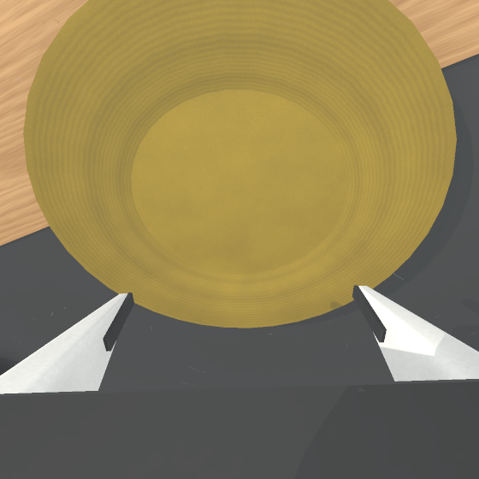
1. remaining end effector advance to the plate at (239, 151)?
Approx. 0.068m.
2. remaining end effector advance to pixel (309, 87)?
Approx. 0.055m.
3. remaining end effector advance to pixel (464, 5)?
Approx. 0.054m.
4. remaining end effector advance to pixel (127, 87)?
Approx. 0.054m.
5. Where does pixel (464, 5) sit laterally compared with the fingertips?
0.083m right.
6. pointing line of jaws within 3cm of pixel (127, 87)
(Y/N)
N.
